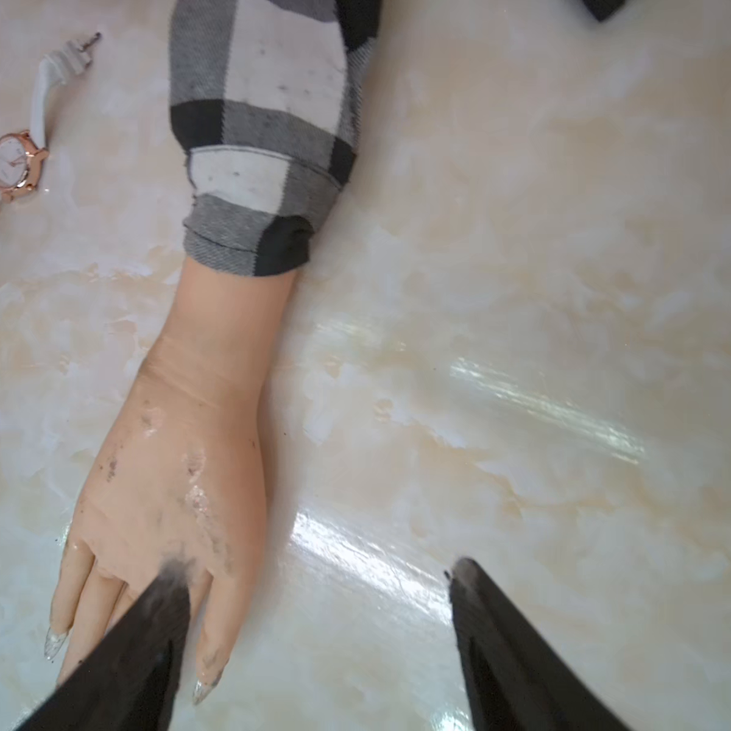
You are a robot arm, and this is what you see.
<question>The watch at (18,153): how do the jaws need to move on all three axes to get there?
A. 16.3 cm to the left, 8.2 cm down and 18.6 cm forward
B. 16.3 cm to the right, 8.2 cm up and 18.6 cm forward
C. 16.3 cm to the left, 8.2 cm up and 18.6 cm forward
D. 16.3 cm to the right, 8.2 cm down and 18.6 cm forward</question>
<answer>C.</answer>
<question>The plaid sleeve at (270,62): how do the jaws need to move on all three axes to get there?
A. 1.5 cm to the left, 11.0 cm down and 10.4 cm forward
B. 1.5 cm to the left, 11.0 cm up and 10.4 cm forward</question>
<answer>B.</answer>
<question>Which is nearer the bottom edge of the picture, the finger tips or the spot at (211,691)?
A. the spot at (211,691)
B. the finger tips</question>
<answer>A.</answer>
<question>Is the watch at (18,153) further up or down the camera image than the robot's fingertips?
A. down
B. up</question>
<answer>B.</answer>
